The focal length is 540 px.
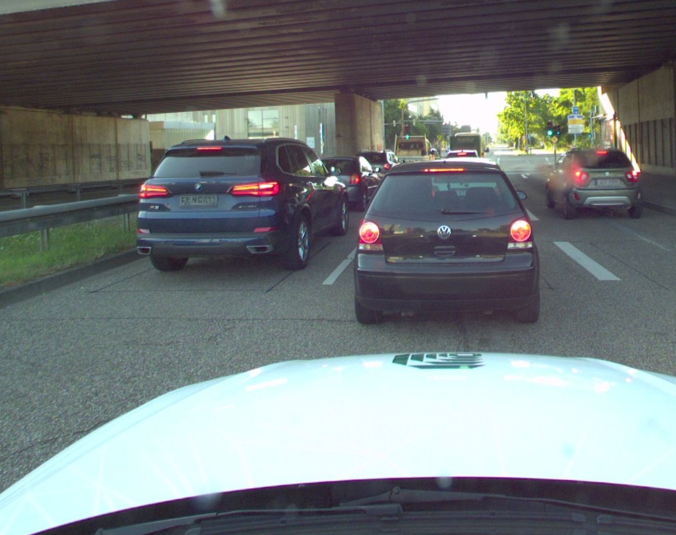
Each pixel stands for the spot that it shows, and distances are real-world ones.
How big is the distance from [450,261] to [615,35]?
52.1 feet

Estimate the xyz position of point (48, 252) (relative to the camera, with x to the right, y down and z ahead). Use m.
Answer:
(-3.83, -0.29, 8.28)

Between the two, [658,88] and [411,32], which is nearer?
[411,32]

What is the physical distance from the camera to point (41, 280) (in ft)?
23.1

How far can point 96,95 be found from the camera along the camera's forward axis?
30782 millimetres

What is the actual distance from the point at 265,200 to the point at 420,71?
62.8ft

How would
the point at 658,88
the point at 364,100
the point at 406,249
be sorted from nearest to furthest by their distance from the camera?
the point at 406,249 < the point at 658,88 < the point at 364,100

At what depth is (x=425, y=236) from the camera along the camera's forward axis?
4487 mm

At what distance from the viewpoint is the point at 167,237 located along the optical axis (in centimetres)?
683

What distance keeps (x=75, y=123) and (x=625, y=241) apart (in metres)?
37.9

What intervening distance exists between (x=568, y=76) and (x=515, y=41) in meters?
11.4

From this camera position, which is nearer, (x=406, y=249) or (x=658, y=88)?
(x=406, y=249)

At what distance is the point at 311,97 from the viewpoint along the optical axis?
1349 inches

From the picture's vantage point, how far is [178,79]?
24952 millimetres

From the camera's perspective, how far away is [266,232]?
21.9 feet

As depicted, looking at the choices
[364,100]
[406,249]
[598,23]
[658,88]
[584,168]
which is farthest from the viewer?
[364,100]

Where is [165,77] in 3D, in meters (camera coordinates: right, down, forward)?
(-7.46, -8.19, 24.24)

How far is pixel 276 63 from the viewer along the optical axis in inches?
822

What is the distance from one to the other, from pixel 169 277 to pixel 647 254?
6.50m

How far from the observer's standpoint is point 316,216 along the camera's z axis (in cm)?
820

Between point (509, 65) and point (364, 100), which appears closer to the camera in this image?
point (509, 65)

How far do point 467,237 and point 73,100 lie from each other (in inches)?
1353

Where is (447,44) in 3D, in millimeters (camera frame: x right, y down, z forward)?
(3646, -7289, 16976)
